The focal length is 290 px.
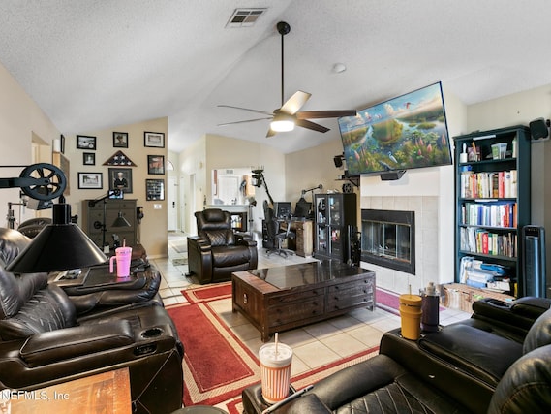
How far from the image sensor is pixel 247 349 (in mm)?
2478

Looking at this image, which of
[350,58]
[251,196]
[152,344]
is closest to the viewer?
[152,344]

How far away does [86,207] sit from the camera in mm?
5612

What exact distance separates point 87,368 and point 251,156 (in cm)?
663

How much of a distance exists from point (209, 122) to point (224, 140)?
0.92 m

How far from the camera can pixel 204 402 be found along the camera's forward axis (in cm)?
184

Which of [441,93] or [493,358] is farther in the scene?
[441,93]

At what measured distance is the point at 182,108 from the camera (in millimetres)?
5532

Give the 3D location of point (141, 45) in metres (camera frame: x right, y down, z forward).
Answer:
(-1.16, -1.40, 2.52)

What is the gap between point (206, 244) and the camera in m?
4.41

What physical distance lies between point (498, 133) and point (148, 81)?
4151 mm

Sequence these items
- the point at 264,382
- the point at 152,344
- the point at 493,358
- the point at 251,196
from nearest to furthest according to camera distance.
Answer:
1. the point at 264,382
2. the point at 493,358
3. the point at 152,344
4. the point at 251,196

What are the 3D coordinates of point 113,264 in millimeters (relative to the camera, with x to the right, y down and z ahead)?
(-1566, 553, 2816)

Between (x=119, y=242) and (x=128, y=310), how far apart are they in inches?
131

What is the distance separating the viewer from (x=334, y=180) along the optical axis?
6.36 m

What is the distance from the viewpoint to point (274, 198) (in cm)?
782

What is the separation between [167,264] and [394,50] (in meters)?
5.05

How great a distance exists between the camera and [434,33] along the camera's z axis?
280 cm

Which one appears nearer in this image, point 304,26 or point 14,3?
point 14,3

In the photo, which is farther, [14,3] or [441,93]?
[441,93]

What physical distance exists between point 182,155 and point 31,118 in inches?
271

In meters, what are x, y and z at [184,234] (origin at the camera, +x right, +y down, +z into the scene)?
(-3.13, 0.93, 10.02)

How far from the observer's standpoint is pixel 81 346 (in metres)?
1.29
